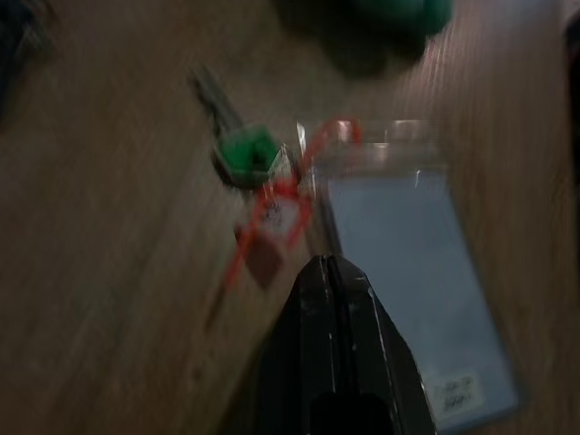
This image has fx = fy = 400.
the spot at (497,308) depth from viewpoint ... 0.146 meters.
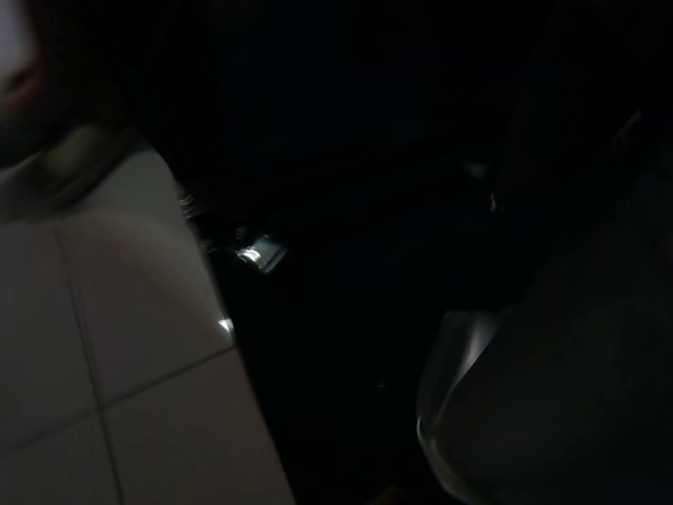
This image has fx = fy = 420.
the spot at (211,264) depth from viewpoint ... 0.549 meters.
